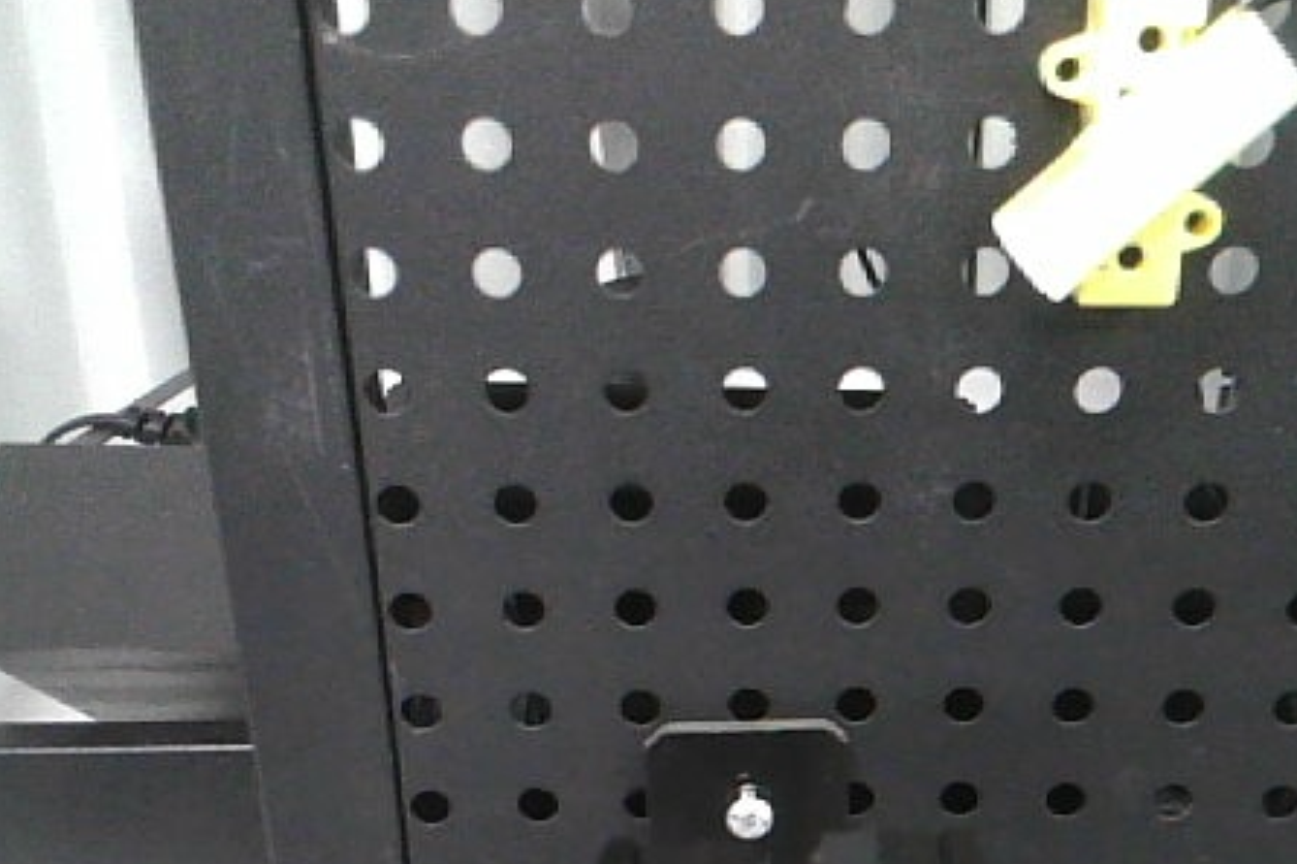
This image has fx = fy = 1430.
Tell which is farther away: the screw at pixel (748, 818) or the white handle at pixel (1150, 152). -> The screw.
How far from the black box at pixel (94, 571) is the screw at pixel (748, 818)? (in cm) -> 12.9 centimetres.
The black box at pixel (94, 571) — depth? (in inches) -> 10.0 inches.
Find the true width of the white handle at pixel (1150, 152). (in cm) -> 1.4 centimetres.
